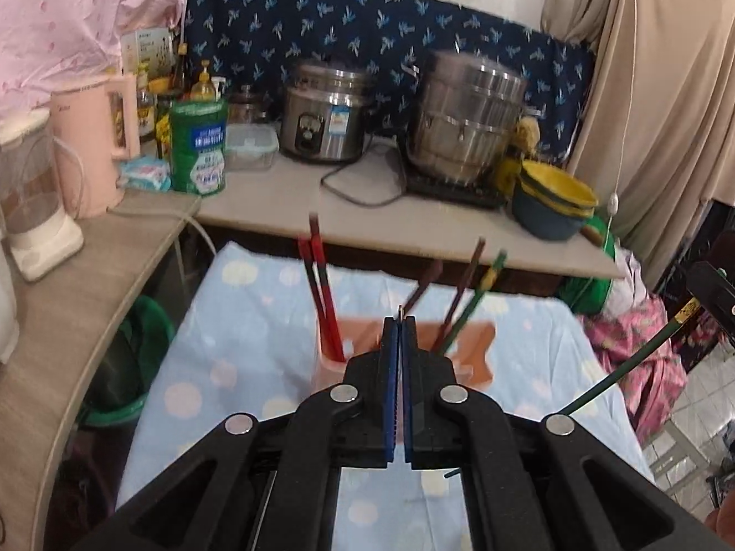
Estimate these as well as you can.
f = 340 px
[request] Could you tell me the width of the steel steamer pot located at <468, 122>?
[reply] 238 millimetres.
[request] Identify whichever of the counter located at <299, 200> and the blue dotted cloth located at <222, 349> lies farther from the camera.
[reply] The counter.
[request] What's the z-distance of the green canister located at <198, 147> from the camera?
[reply] 554 millimetres.
[request] How far is the pink utensil holder located at <330, 366> away from the steel steamer pot located at <468, 122>?
[reply] 654 millimetres.
